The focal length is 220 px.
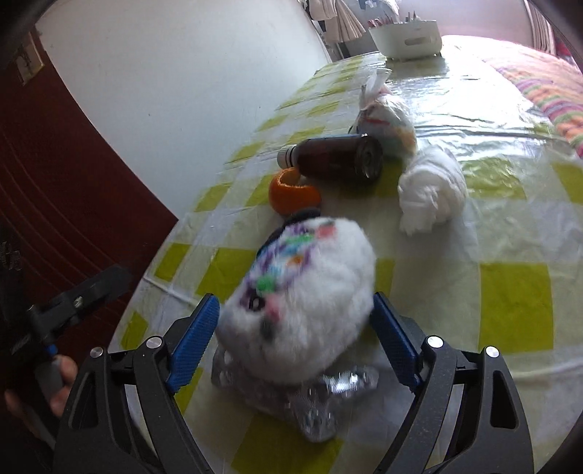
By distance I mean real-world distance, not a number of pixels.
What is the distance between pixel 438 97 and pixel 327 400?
36.4cm

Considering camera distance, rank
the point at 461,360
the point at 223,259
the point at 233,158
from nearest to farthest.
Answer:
the point at 461,360
the point at 223,259
the point at 233,158

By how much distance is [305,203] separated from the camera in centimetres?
17.3

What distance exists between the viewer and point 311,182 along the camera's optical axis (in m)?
0.21

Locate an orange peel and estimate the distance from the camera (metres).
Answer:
(292, 193), 0.170 metres

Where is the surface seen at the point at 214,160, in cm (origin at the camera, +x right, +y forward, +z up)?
(-22.1, 57.4, 21.9)

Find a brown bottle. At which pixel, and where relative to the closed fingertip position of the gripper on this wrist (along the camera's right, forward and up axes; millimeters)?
(335, 157), offset (32, 34, 99)

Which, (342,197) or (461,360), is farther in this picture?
(342,197)

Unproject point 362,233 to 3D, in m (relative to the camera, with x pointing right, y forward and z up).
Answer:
(0.035, 0.110, 0.003)

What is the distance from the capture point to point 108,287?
3.60 inches

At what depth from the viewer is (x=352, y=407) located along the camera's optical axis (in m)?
0.09

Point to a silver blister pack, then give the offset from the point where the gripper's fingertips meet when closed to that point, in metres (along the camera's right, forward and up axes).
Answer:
(321, 405), offset (0.012, -0.049, -0.039)

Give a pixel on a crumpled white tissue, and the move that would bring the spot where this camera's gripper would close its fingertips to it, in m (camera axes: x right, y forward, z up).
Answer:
(434, 190), offset (0.071, -0.032, 0.061)

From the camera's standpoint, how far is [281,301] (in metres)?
0.08

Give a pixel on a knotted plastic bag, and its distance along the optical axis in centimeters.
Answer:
[386,120], 15.6 centimeters

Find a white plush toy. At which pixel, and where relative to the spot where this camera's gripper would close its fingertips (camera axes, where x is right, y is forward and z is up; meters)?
(302, 292), offset (0.003, -0.047, 0.016)

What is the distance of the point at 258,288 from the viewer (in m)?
0.09

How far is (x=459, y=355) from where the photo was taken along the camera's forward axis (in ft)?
0.19

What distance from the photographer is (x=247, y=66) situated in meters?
0.62

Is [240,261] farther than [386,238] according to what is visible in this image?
Yes

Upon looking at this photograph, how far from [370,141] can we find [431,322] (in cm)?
13.0

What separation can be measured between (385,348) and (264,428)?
0.08m

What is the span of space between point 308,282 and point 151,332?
204mm
